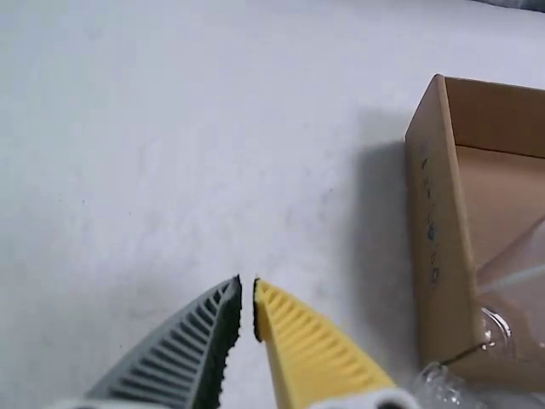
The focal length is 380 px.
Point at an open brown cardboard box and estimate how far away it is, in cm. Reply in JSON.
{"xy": [436, 256], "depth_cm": 19.0}
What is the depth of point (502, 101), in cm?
23.7
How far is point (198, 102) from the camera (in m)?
0.268
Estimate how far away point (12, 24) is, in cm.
30.5
